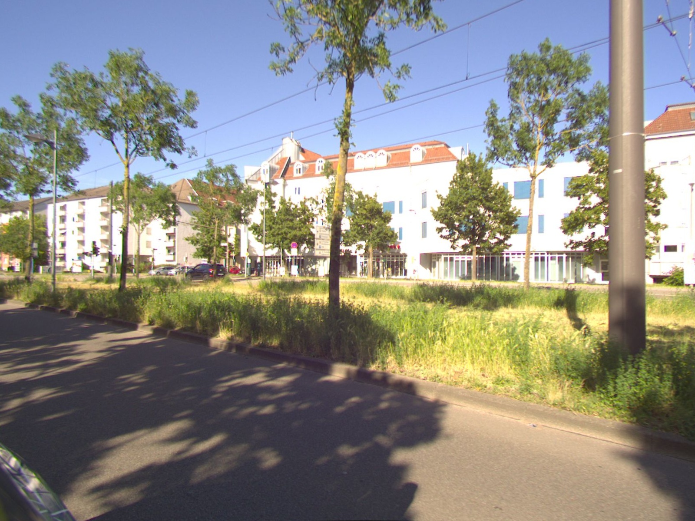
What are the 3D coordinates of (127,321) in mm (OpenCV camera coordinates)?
(-5243, 1410, 10649)

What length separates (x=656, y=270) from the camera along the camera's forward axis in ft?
119

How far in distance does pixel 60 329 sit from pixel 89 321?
1.20 metres

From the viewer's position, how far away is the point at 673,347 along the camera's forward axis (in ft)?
21.5

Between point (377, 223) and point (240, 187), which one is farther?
point (377, 223)

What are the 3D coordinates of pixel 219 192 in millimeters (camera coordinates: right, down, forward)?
(-8160, -4255, 28147)

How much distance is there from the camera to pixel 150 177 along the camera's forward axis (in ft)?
114

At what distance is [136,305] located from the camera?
1138 cm

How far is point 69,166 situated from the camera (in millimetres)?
19845

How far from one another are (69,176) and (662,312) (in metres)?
22.4

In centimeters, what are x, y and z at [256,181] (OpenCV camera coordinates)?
(-1351, -1139, 6518)

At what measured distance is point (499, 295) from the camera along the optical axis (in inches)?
525

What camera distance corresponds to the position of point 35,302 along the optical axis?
52.6ft

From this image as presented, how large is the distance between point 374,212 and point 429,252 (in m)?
9.35

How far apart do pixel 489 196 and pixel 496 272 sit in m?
13.2

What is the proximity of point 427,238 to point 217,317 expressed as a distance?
3971 centimetres

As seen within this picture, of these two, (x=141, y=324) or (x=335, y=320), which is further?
(x=141, y=324)

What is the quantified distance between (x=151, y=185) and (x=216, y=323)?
99.5 ft

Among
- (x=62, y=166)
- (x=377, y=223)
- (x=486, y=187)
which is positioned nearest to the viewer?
(x=62, y=166)

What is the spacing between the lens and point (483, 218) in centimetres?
3141

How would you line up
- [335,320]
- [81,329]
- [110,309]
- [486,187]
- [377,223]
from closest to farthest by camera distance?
[335,320]
[81,329]
[110,309]
[486,187]
[377,223]

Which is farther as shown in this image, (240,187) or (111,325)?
(240,187)

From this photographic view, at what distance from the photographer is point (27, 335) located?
32.0 ft
